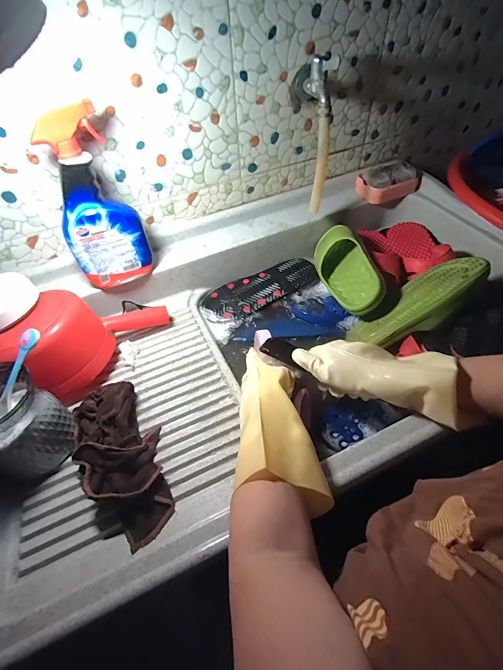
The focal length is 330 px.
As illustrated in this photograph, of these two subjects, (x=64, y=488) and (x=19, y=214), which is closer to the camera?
(x=64, y=488)

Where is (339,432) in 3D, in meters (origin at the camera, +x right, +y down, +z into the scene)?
(0.134, 0.148, 0.503)

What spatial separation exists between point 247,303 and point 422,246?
0.399 meters

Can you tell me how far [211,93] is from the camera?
536 millimetres

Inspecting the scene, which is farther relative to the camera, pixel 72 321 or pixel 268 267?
pixel 268 267

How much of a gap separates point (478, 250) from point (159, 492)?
719 millimetres

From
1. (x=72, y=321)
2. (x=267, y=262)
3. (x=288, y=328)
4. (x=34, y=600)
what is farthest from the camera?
(x=267, y=262)

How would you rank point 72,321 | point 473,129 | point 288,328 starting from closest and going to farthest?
point 72,321, point 288,328, point 473,129

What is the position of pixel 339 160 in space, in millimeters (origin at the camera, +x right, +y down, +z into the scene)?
(194, -386, 733)

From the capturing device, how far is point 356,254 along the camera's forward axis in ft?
2.185

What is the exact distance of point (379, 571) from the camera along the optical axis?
0.784 ft

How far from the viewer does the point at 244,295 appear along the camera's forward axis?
674 mm

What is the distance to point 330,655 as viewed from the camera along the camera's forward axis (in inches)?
7.15

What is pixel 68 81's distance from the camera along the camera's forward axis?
454mm

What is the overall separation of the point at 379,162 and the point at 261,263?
37.8 cm

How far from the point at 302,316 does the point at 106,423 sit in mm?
393

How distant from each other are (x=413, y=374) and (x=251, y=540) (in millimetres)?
259

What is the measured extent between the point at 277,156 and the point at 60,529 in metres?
0.699

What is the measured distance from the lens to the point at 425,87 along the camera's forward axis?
69.7 cm

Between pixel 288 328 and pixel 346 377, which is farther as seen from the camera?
pixel 288 328

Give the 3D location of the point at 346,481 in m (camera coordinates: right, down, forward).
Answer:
(0.108, 0.166, 0.373)

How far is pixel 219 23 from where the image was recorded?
0.478 m

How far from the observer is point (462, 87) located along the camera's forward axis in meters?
0.741
